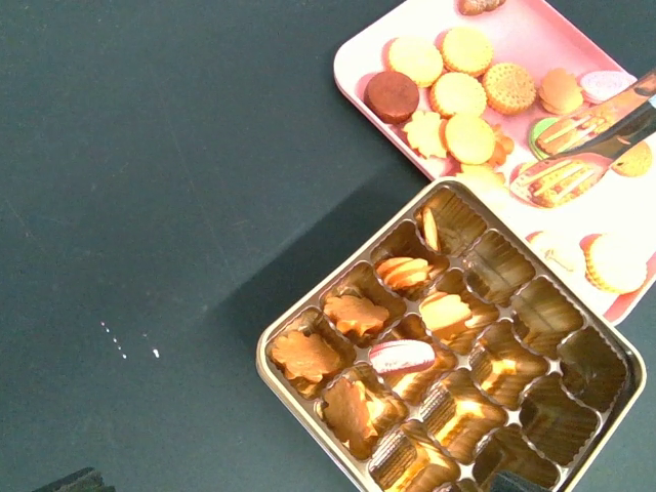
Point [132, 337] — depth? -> Looks like 29.0 cm.
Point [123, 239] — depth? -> Looks like 30.7 cm.
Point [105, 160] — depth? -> Looks like 32.1 cm.
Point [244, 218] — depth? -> Looks like 32.7 cm.
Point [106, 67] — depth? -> Looks like 34.3 cm.
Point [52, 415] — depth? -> Looks like 26.8 cm.
